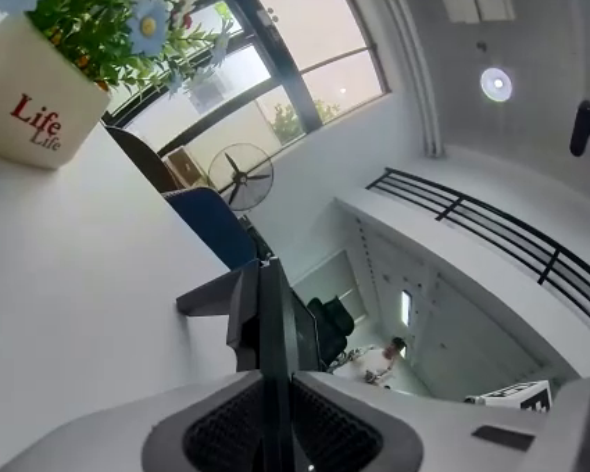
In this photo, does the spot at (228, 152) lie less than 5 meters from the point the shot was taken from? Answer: Yes.
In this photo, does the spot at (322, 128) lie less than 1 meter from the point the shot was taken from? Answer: No.
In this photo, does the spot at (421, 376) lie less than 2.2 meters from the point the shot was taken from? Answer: No.
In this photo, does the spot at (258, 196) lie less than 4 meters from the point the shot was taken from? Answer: Yes.
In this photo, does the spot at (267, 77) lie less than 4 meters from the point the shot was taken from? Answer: Yes.
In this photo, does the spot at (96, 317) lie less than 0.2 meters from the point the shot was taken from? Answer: Yes.
